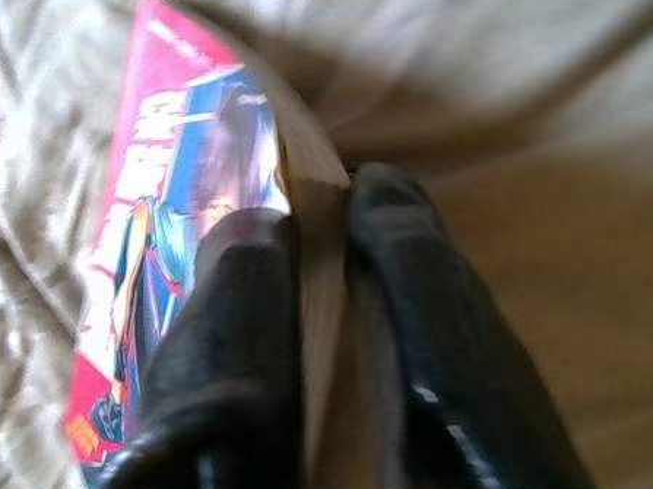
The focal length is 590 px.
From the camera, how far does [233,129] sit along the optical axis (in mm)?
136

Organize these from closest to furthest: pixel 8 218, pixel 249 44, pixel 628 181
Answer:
pixel 628 181 < pixel 249 44 < pixel 8 218

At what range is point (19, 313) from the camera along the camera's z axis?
299mm

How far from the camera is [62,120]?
0.27 metres

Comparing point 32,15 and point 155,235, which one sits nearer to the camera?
point 155,235

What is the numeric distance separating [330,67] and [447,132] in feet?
0.13

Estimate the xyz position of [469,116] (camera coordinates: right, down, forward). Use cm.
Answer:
(3.0, -2.7, 12.6)

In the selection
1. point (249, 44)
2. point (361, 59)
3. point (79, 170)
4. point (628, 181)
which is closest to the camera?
point (628, 181)

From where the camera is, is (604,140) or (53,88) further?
(53,88)

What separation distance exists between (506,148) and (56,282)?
0.23 m

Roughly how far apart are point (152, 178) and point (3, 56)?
198 mm

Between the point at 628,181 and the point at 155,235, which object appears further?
the point at 155,235

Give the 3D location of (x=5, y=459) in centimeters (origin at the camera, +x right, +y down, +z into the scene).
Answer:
(-18.1, 12.0, 31.5)

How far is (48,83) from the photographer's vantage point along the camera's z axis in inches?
11.01

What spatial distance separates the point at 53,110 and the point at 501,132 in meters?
0.23

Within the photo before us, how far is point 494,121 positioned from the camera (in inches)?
4.82

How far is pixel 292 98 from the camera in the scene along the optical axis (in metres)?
0.14

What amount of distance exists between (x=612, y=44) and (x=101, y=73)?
208 mm

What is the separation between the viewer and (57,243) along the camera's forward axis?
0.906 ft

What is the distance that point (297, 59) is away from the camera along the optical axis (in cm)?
16.1

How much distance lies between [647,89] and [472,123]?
0.109ft

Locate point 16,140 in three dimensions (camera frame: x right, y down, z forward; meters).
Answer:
(-0.161, -0.054, 0.299)

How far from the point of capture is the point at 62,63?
27.2 centimetres
